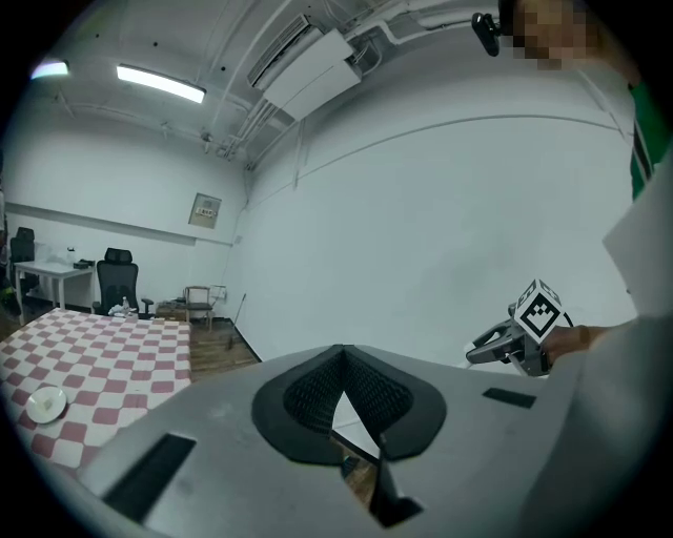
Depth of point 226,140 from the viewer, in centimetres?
178.9 cm

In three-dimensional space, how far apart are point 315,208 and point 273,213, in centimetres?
79.6 cm

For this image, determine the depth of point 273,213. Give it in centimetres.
176.3 cm

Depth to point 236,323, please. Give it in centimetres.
224.2 cm

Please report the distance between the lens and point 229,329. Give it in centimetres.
222.6 cm

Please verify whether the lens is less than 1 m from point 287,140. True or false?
false

